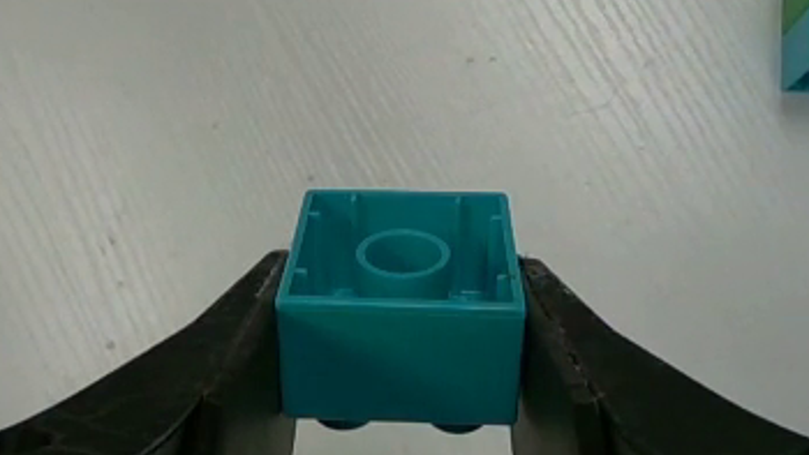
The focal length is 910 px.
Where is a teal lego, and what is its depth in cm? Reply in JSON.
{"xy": [403, 301], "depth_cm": 11.5}
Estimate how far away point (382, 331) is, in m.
0.12
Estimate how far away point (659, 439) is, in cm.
7.4
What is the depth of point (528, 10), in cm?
31.5
